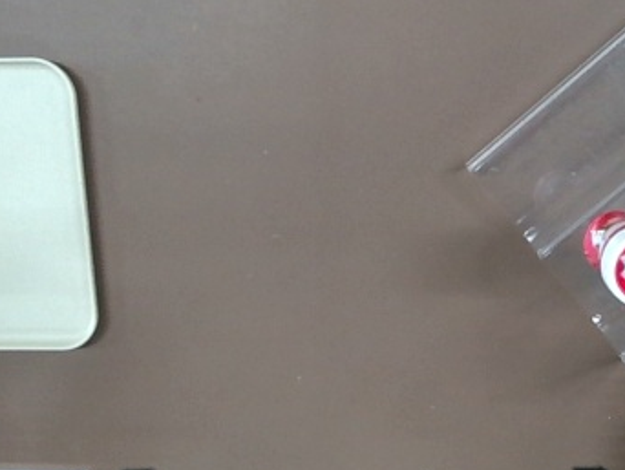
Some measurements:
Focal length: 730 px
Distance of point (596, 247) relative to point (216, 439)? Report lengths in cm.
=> It comes to 41.2 centimeters.
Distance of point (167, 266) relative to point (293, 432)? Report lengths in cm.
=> It comes to 19.1 centimeters.
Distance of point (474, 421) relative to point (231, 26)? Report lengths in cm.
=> It comes to 40.5 centimeters.
